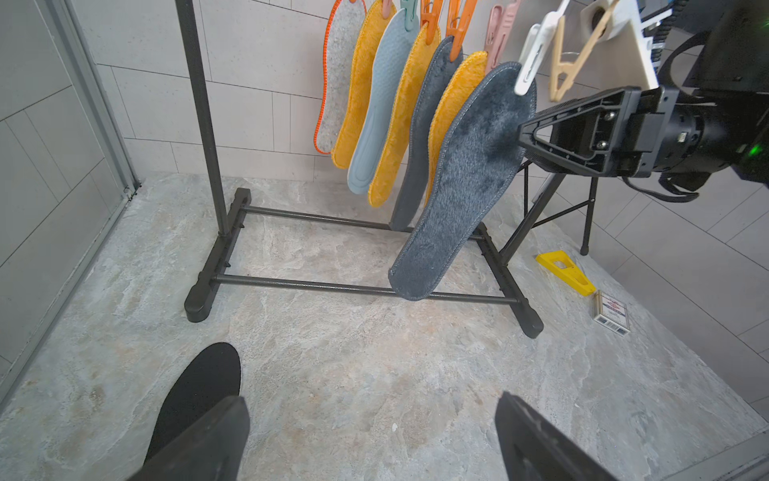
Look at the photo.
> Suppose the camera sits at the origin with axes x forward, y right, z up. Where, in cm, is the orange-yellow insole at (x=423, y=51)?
(30.3, 5.6, 21.3)
